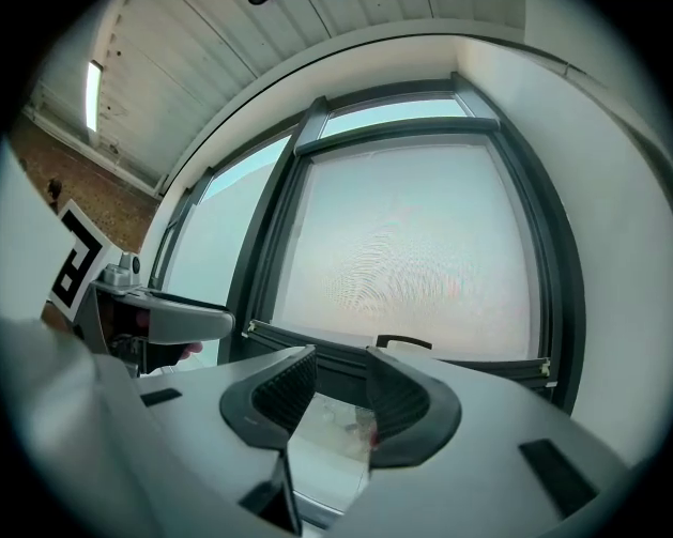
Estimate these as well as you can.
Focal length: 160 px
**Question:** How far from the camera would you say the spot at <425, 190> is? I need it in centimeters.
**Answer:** 45.0 centimeters

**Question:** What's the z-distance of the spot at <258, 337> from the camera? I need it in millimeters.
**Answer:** 437 millimeters

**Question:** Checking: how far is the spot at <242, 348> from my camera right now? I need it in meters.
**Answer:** 0.460 meters

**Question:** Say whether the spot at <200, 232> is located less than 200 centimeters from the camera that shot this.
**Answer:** Yes

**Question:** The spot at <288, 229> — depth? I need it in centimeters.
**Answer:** 59.5 centimeters

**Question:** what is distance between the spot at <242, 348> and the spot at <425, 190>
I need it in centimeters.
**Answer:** 78.6 centimeters

